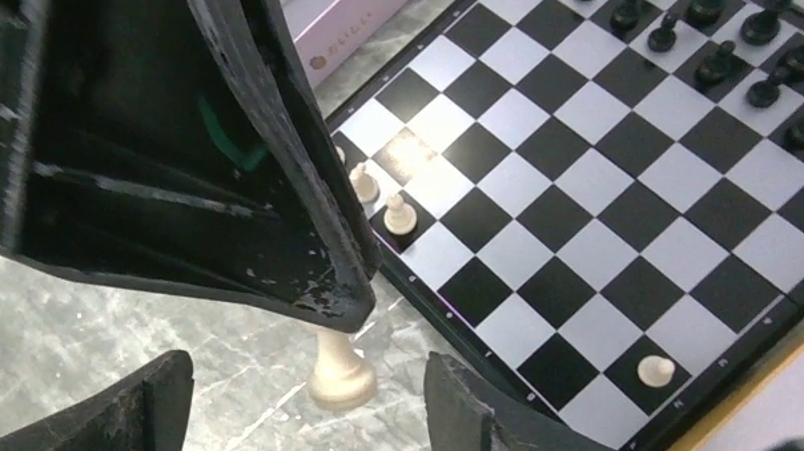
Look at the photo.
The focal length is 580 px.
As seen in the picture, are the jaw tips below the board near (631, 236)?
yes
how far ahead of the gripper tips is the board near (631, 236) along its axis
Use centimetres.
15.3 centimetres
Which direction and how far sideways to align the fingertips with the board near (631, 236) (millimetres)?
right 176 millimetres
